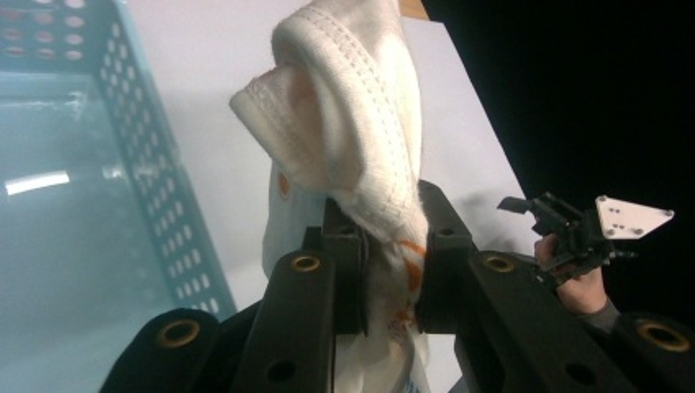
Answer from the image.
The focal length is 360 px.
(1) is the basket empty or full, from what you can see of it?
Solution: the part of the basket in view looks empty.
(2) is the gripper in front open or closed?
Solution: it's closed around a piece of cloth.
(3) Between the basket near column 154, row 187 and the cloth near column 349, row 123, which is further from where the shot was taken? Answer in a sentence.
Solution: The farther one is the basket.
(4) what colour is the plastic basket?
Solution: light blue
